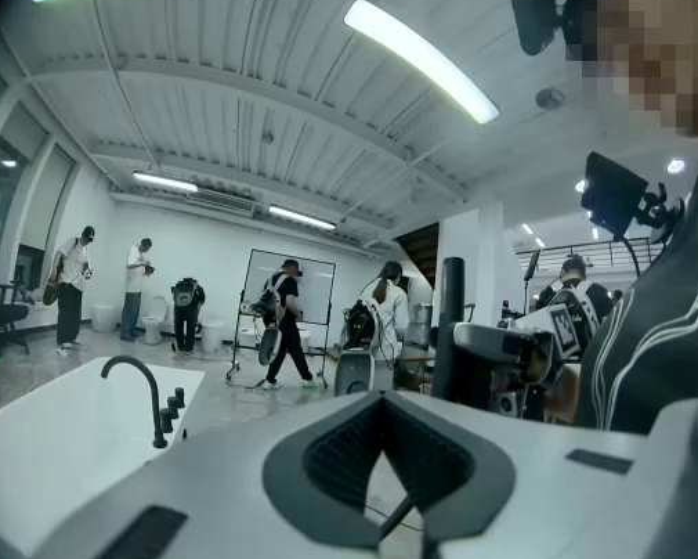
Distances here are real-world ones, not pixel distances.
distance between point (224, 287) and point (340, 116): 12.0 ft.
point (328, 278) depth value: 9.7 ft.
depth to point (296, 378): 9.0 ft.
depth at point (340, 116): 5.5 ft.
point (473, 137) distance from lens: 5.2 ft.
